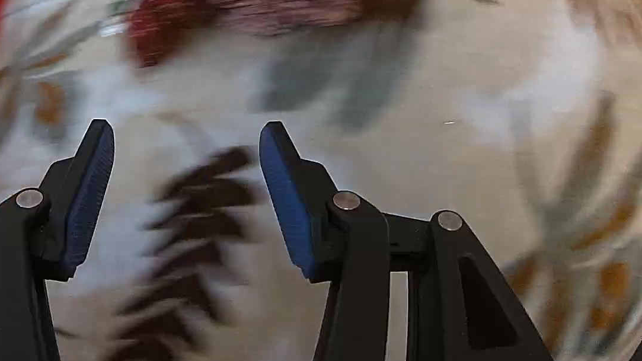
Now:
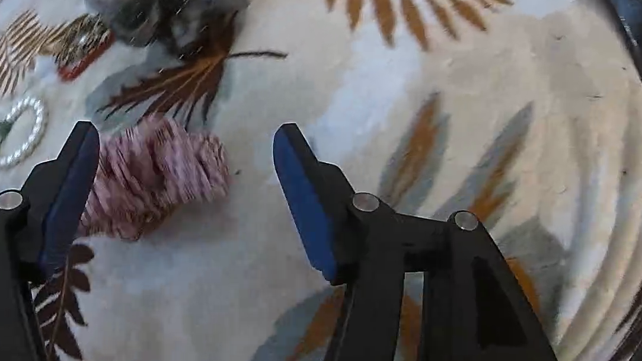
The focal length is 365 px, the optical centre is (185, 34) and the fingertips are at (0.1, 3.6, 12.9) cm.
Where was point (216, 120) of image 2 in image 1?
[412, 51]
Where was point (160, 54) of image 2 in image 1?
out of view
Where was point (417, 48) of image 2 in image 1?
[600, 42]
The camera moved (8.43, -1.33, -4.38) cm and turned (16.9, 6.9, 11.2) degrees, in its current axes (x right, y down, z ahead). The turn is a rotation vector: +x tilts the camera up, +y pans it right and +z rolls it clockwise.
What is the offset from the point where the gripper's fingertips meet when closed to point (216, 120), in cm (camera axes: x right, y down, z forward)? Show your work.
In image 1: (412, 51)
Lens distortion: too large to triangulate
Estimated depth ≈ 20.5 cm
Right of the camera = (x − centre x) × depth ÷ focal length = (216 − 185) × 20.5 ÷ 365 = 1.7 cm
Down from the camera = (y − centre y) × depth ÷ focal length = (120 − 34) × 20.5 ÷ 365 = 4.8 cm
From the fingertips = (right, down, depth) − fingertips = (1.7, 4.8, 20.5) − (0.1, 3.6, 12.9) = (1.6, 1.2, 7.6) cm
Would closing now pinch that exact spot? no
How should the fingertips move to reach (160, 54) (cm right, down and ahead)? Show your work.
In image 1: out of view, so can't triangulate
Estimated depth ≈ 27.2 cm
Right of the camera = (x − centre x) × depth ÷ focal length = (160 − 185) × 27.2 ÷ 365 = -1.9 cm
Down from the camera = (y − centre y) × depth ÷ focal length = (54 − 34) × 27.2 ÷ 365 = 1.5 cm
From the fingertips = (right, down, depth) − fingertips = (-1.9, 1.5, 27.2) − (0.1, 3.6, 12.9) = (-2.0, -2.1, 14.3) cm
Would closing now pinch that exact spot? no
